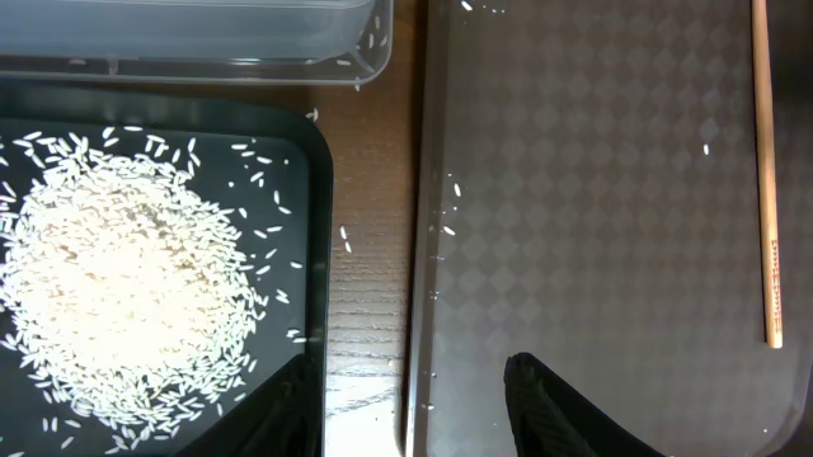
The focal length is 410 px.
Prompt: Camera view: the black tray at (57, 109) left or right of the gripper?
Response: left

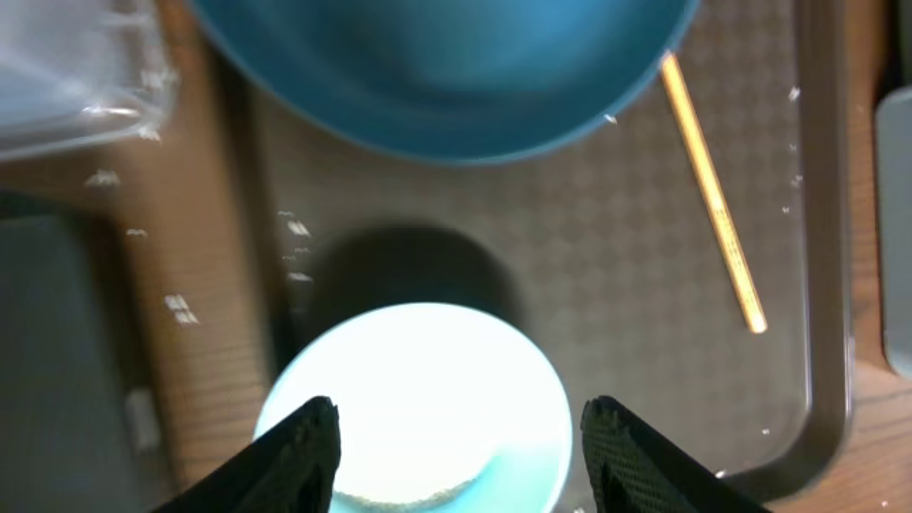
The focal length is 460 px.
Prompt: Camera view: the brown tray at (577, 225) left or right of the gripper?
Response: right

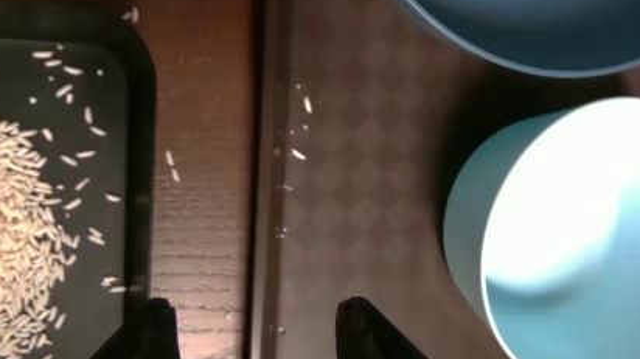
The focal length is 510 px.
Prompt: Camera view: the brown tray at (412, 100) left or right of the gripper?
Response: right

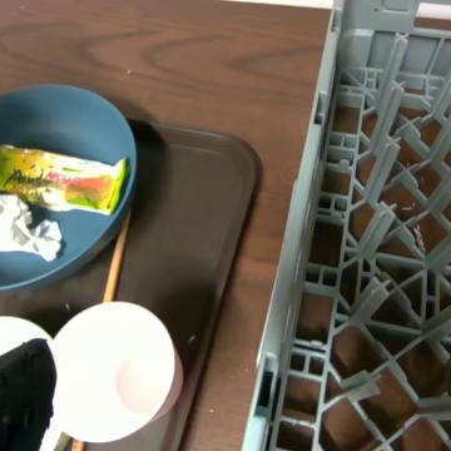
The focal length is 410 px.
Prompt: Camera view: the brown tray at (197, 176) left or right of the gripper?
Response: left

